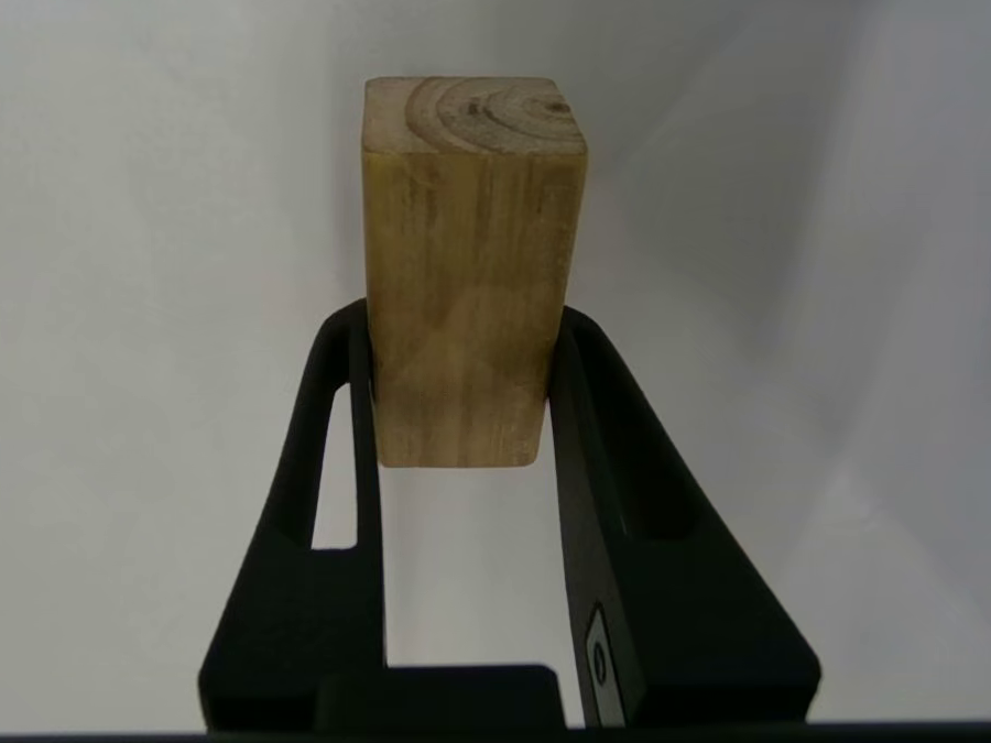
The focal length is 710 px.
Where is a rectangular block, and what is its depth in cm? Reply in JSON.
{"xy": [472, 139], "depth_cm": 9.3}
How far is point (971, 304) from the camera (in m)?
0.136
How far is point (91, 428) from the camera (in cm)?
18.3
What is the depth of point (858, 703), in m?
0.206
